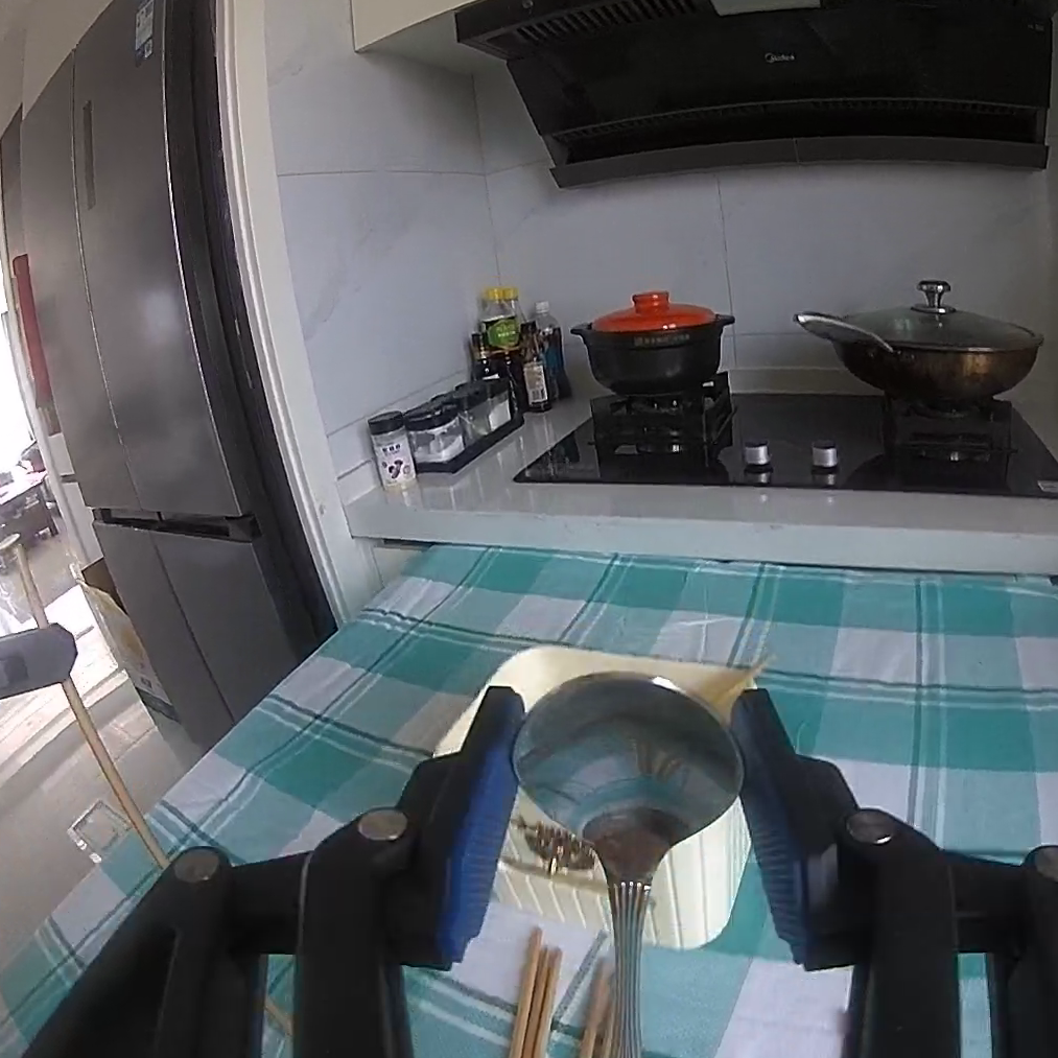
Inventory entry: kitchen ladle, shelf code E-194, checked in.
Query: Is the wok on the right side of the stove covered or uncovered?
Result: Covered with a lid
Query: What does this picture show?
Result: A gripper is around a metal spoon or ladle above a checked tablecloth in a kitchen, with a stove, cookware and a fridge in the background.
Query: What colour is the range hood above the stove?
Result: Black
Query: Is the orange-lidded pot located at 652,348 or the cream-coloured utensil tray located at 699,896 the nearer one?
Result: cream-coloured utensil tray
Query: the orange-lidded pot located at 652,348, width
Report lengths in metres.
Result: 0.219
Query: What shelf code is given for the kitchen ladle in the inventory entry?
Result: The shelf code for the kitchen ladle is E-194.
